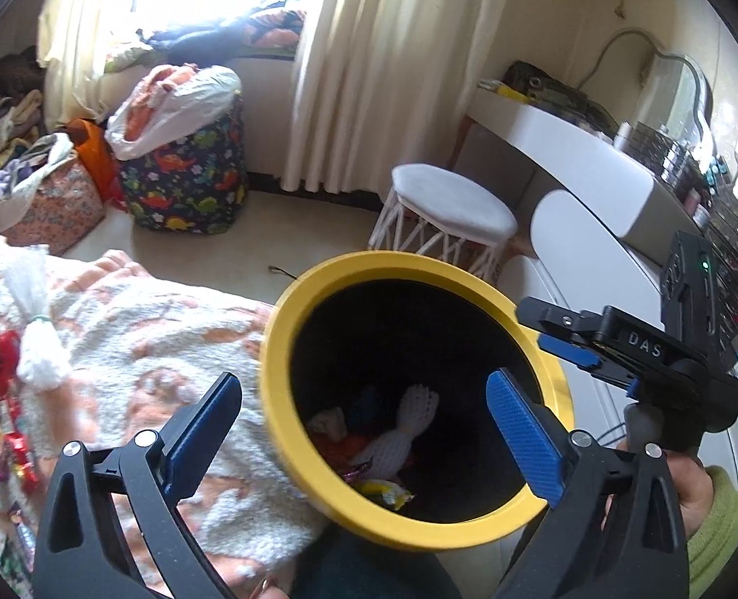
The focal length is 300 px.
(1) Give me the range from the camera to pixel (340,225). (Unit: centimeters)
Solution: Its depth is about 126.7 cm.
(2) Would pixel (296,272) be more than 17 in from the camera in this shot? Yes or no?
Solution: Yes.
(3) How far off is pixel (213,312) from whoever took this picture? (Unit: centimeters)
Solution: About 23.2 cm.
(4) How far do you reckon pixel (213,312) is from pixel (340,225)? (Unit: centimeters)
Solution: approx 108.6 cm
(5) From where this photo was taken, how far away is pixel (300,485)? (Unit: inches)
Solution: 5.5 in from the camera.
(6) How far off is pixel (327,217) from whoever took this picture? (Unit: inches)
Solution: Looks like 50.6 in.
